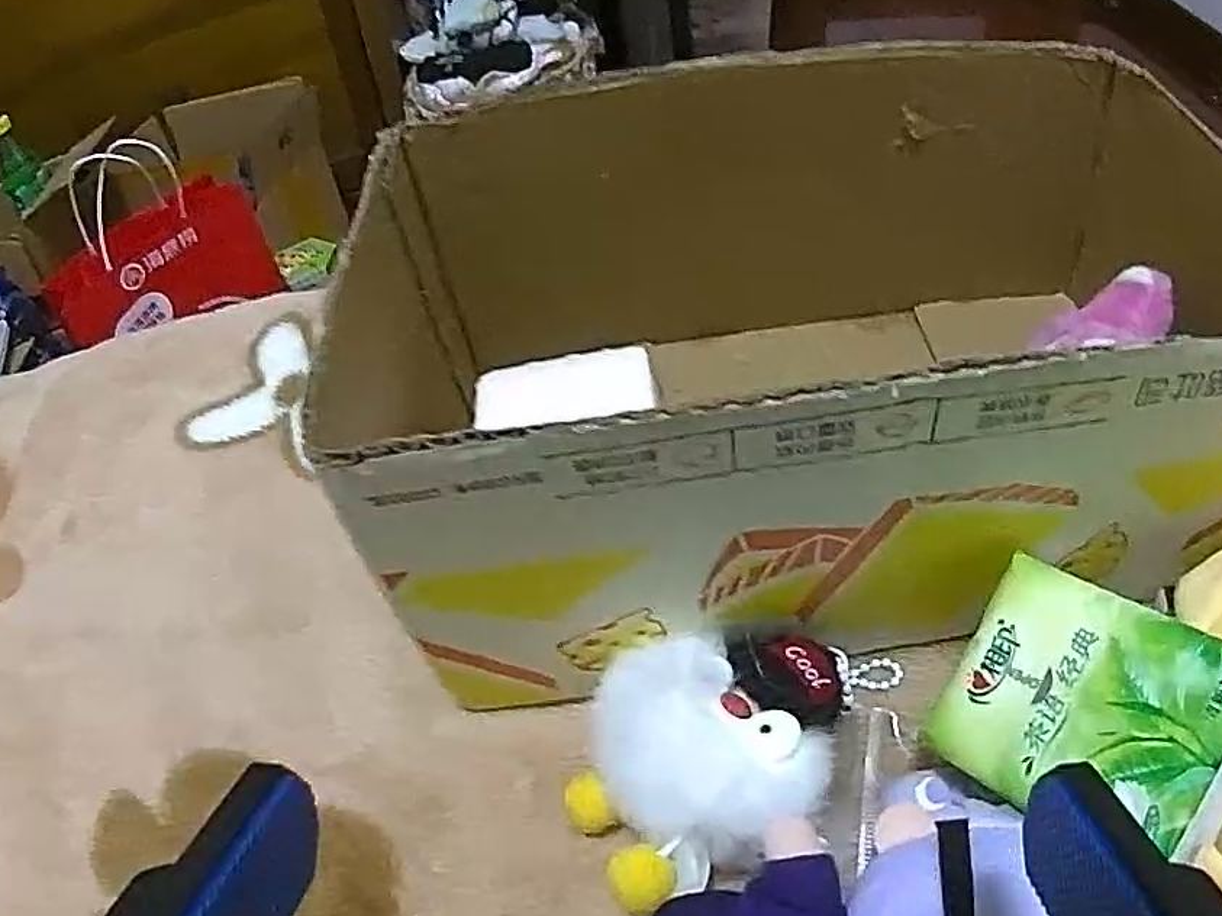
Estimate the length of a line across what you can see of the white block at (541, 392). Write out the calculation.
True size ≈ 5.0 cm
Opposite edges: (474, 403), (654, 376)
Size in pixels = √((654 − 474)² + (403 − 376)²) = 182 px
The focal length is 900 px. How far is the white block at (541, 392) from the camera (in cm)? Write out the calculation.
Depth = focal length × true size / size in pixels = 900 × 5.0 / 182 = 24.7 cm
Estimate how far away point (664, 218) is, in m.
0.28
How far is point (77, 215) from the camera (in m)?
0.74
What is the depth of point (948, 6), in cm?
162.3
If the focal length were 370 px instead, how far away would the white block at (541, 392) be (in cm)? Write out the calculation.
Depth = focal length × true size / size in pixels = 370 × 5.0 / 182 = 10.2 cm
